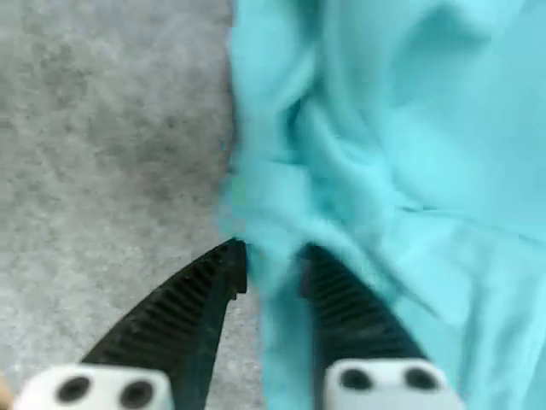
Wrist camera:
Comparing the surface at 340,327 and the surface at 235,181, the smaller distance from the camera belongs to the surface at 340,327.
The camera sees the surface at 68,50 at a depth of 101 millimeters.
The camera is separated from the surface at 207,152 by 111 millimeters.
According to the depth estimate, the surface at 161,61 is 100 millimeters from the camera.
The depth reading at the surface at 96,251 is 137 millimeters.
